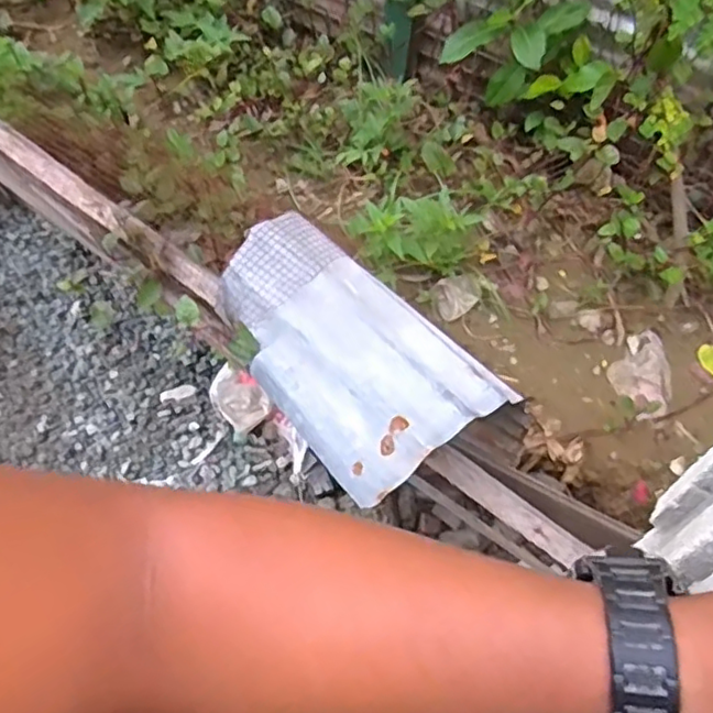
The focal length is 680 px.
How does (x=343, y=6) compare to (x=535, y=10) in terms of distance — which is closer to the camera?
(x=535, y=10)

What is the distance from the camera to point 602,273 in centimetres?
139.2

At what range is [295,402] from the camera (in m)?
1.008

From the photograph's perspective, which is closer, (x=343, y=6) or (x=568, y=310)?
(x=568, y=310)

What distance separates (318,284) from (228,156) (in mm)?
675

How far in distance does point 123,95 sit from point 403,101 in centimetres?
65.2

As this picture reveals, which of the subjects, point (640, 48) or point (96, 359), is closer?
point (640, 48)

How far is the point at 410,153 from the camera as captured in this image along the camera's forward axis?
1591 millimetres

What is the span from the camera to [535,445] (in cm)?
130.7

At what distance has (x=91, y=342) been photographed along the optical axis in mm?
1613

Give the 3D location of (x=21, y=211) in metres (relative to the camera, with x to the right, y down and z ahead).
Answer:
(-0.860, -0.372, 1.752)

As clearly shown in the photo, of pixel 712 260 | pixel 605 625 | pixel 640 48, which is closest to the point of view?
pixel 605 625

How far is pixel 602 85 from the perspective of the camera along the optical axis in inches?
47.47

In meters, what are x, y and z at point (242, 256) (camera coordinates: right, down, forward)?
(-0.182, -0.159, 1.090)

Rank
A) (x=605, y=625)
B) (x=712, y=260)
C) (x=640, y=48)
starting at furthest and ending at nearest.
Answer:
(x=712, y=260), (x=640, y=48), (x=605, y=625)

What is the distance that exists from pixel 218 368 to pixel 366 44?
90.6 centimetres

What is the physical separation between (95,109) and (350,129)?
0.589 metres

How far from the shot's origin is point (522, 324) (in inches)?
55.33

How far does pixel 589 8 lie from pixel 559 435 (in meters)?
0.843

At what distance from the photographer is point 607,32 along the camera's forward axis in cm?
136.9

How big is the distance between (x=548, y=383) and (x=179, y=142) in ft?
3.105

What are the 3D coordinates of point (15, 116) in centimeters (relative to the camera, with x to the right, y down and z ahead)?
(-72.6, -51.3, 145.5)

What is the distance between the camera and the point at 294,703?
255mm
